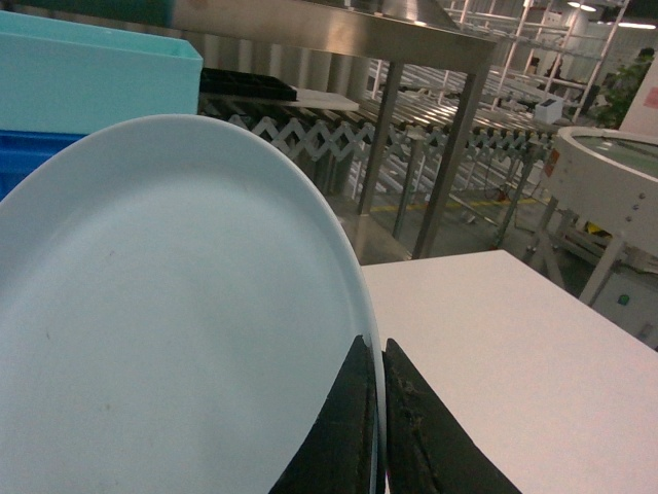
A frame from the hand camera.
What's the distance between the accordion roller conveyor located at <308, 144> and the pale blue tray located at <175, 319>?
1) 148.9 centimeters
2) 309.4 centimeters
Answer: 1) 148.9 centimeters
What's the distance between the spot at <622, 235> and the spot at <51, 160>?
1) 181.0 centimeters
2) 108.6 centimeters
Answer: 1) 181.0 centimeters
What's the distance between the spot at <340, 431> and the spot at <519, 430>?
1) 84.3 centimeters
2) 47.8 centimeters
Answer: 2) 47.8 centimeters
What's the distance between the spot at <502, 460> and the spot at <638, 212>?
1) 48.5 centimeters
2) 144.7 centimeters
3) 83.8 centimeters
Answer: 2) 144.7 centimeters
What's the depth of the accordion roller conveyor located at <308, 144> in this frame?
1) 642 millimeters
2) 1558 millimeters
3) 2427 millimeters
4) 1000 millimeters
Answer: 2) 1558 millimeters
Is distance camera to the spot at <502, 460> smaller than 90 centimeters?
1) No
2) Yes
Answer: 2) Yes
